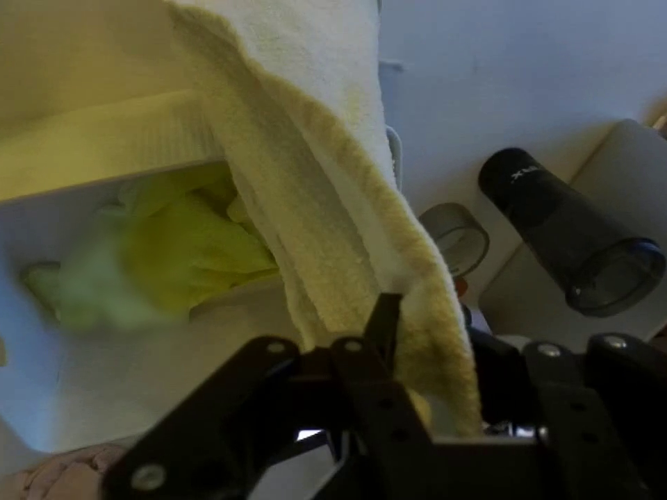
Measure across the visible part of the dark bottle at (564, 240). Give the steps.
Physical span: about 21.6 cm
Endpoints: (478, 180), (644, 296)
Span in the image = sqrt((644 - 478)^2 + (296 - 180)^2) = 203 px
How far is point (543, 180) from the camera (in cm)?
54.7
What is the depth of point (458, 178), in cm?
61.3
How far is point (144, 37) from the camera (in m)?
0.442
